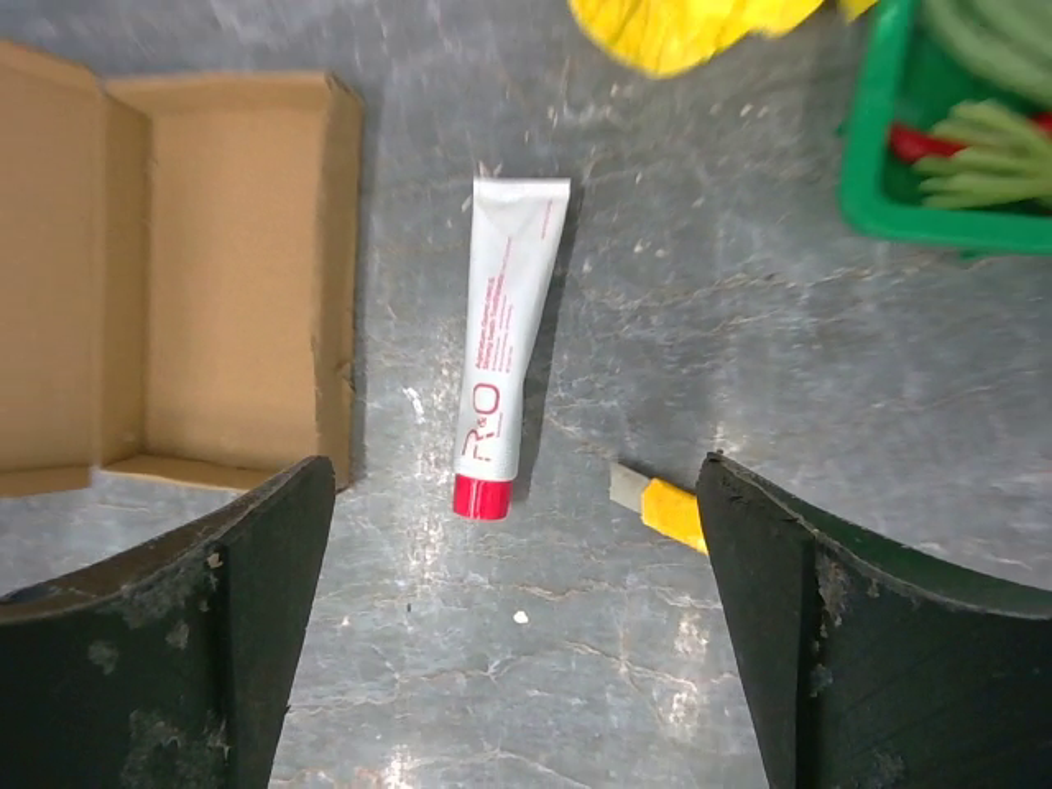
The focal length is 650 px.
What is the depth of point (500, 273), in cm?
30.0
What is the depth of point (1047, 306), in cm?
27.2
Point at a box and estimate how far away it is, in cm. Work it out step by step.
Position in the image: (181, 209)
Edges: (180, 76), (180, 482)
Apparent size = 482 − 76 = 406 px
Actual size ≈ 20.4 cm
Distance = focal length × actual size ÷ apparent size = 650 × 20.4 ÷ 406 = 32.7 cm
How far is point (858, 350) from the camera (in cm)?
28.9
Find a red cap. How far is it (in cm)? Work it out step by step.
Position in the image: (480, 500)
Edges: (454, 495), (510, 502)
Apparent size = √((510 − 454)² + (502 − 495)²) = 56 px
Actual size ≈ 2.6 cm
Distance = focal length × actual size ÷ apparent size = 650 × 2.6 ÷ 56 = 30.2 cm
